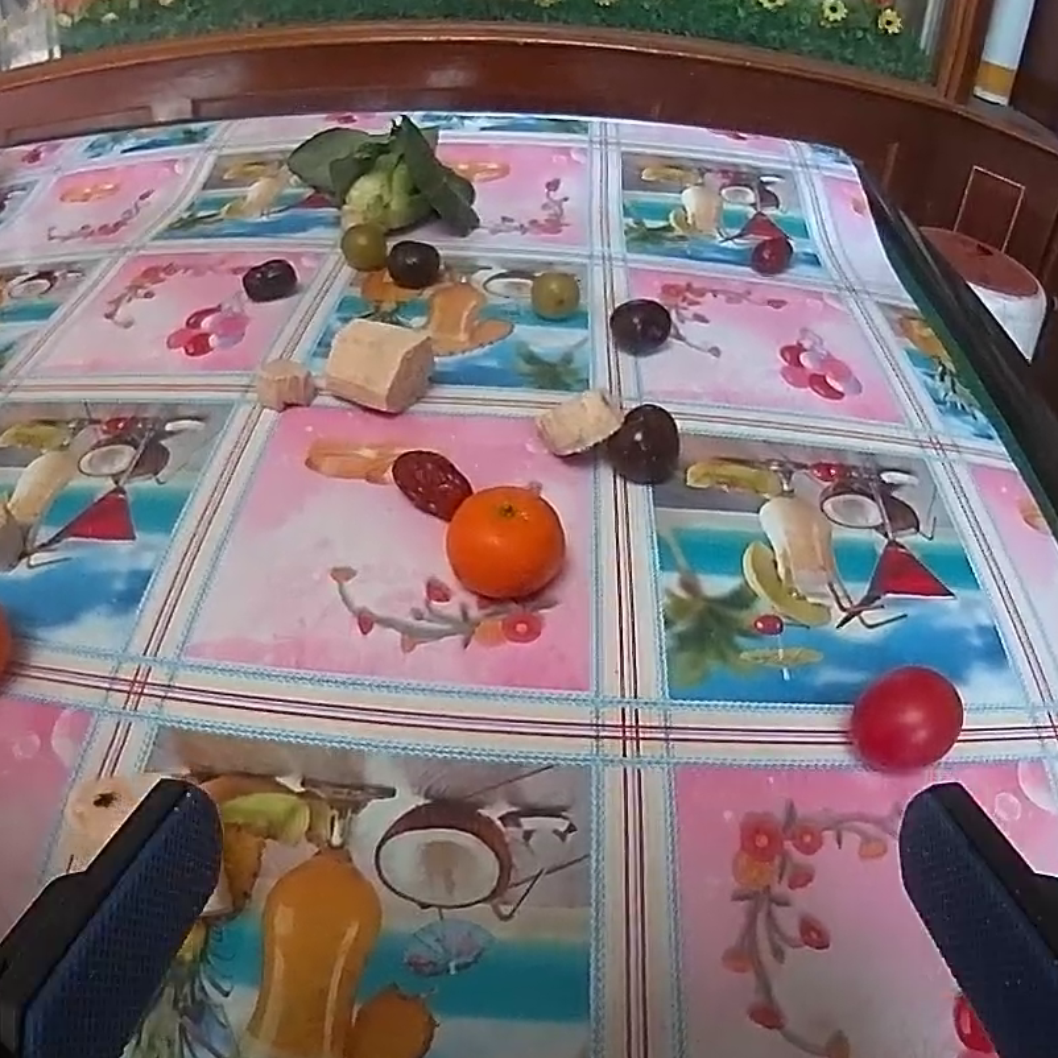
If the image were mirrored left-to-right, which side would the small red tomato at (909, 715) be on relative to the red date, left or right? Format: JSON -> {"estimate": "left"}
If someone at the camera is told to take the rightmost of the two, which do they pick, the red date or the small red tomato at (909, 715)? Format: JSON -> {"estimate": "the small red tomato"}
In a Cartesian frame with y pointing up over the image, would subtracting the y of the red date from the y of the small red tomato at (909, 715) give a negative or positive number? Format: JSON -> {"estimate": "negative"}
